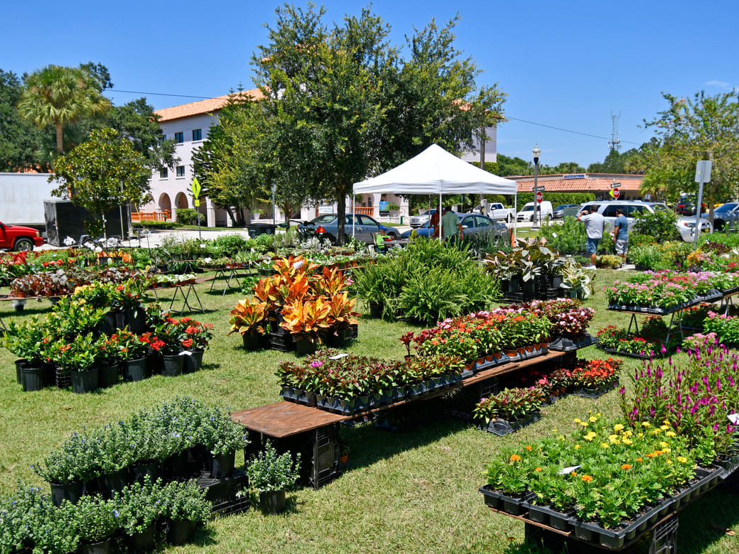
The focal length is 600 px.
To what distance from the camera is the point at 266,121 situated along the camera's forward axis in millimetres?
19020

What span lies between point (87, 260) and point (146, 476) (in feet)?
36.3

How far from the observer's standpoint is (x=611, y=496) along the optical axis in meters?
2.73

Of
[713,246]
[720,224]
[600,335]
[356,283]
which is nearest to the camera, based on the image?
[600,335]

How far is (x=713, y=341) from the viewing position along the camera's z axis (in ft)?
21.8

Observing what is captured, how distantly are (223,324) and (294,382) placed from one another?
5.60 metres

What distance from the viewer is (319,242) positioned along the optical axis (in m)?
16.1

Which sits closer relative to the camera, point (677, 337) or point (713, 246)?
point (677, 337)

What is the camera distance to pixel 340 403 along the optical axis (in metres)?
4.39

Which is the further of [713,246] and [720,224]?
[720,224]

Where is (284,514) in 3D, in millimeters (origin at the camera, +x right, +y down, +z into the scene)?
(-552, 1542, 3885)

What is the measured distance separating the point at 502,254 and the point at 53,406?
25.8 ft

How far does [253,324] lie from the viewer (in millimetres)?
8051

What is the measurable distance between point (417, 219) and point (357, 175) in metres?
21.1

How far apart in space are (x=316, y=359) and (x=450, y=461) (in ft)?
4.37

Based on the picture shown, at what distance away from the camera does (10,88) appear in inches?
2089

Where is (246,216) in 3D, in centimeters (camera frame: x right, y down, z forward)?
(-966, -473, 4720)

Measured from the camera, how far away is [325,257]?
1314cm

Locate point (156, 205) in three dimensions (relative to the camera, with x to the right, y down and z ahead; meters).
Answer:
(-19.25, -6.46, 54.14)

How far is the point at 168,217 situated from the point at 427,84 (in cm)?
3552

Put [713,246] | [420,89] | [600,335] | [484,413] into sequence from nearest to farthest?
[484,413], [600,335], [713,246], [420,89]

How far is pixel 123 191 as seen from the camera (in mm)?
17311

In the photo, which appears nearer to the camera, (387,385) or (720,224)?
(387,385)
